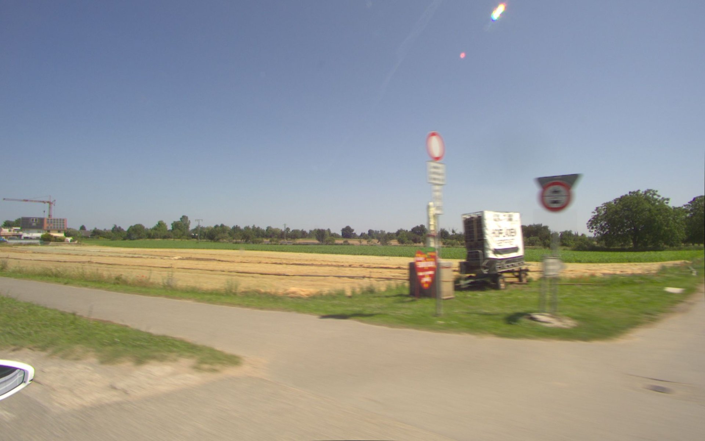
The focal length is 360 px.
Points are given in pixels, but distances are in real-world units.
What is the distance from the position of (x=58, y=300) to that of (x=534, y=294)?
1466 cm

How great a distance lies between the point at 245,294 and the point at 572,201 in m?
9.00

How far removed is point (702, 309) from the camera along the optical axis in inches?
350

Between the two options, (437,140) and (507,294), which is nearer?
(437,140)

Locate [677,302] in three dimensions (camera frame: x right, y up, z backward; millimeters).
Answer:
(8752, -1945, -9719)

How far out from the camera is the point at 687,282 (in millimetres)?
14159

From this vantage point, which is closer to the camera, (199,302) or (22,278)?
(199,302)

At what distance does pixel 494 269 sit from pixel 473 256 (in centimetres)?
98

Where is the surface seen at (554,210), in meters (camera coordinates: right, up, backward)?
(3.91, 0.31, -6.99)

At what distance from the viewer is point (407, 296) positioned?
490 inches

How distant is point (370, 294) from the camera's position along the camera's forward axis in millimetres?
12968

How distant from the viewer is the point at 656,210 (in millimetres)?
77777

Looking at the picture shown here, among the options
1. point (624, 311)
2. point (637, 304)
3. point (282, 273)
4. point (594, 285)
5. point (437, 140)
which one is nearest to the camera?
point (437, 140)

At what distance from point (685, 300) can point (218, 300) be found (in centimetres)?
1293

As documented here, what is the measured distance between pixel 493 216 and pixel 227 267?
2236 cm

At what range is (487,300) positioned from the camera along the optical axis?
11.0 metres

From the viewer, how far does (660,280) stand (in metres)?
14.0

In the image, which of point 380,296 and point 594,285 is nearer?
point 380,296

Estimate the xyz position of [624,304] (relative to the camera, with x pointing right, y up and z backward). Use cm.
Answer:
(669, -184, -890)

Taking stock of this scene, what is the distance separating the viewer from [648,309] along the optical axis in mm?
8507

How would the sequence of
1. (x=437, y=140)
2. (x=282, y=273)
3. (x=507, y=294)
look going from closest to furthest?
1. (x=437, y=140)
2. (x=507, y=294)
3. (x=282, y=273)

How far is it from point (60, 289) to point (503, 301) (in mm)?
14507

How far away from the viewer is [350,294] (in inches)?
494
